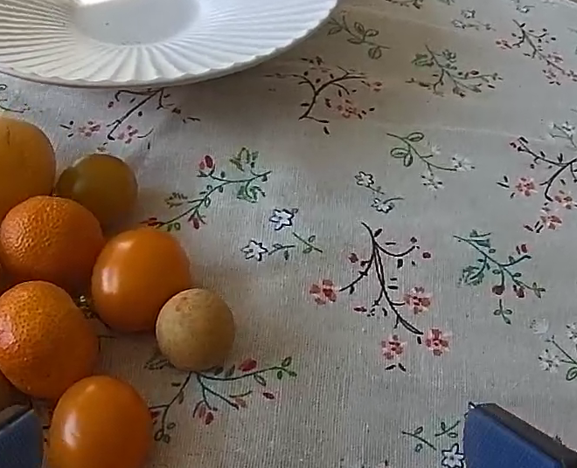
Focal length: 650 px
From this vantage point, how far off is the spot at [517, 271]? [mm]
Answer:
251 mm
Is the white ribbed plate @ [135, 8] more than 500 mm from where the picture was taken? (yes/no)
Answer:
no
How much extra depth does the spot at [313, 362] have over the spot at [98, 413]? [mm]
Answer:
41 mm
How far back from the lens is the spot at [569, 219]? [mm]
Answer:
273 mm
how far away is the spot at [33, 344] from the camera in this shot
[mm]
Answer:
178 mm
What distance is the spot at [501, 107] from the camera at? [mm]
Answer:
317 mm
